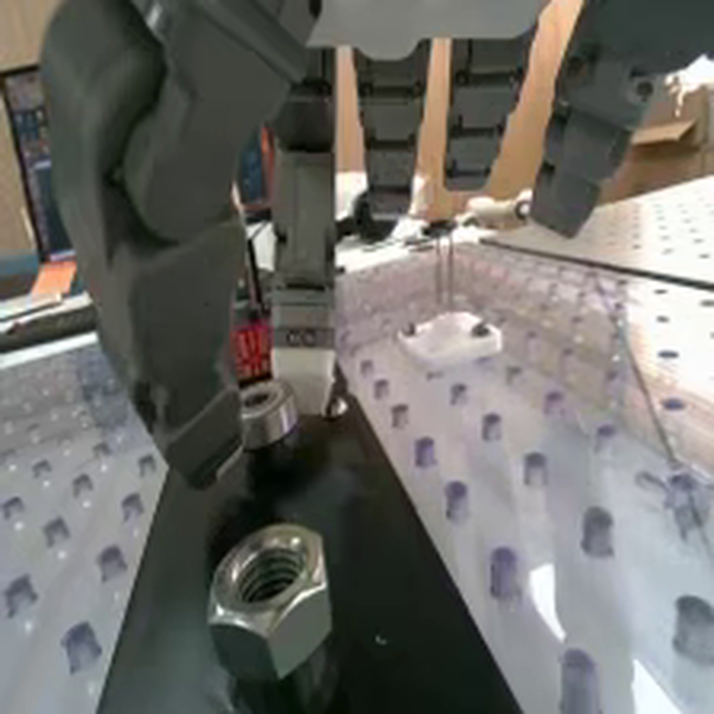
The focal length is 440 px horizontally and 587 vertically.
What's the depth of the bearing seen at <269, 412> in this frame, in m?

About 0.128m

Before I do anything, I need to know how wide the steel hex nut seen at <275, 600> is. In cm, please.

About 1.8cm

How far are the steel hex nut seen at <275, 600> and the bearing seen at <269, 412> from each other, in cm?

About 6.6cm

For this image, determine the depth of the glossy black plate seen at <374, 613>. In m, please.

About 0.083m

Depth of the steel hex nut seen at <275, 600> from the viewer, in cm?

About 6.5cm

